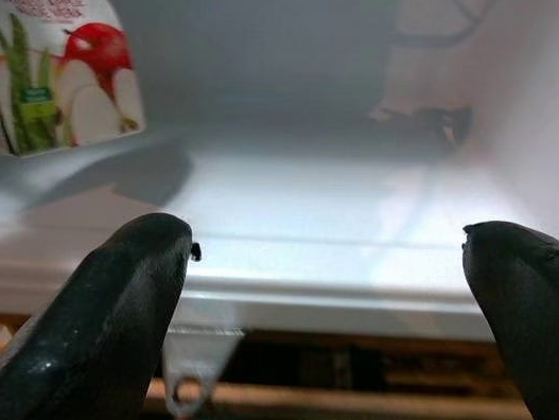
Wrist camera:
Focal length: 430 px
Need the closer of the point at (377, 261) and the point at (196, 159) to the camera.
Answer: the point at (377, 261)
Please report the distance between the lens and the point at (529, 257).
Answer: approximately 7.6 cm
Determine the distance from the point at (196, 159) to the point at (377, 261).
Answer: approximately 14.9 cm
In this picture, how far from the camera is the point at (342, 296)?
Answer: approximately 20.2 cm
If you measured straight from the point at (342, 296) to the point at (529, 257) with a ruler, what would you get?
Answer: approximately 13.1 cm
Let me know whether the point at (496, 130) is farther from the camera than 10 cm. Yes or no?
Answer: yes
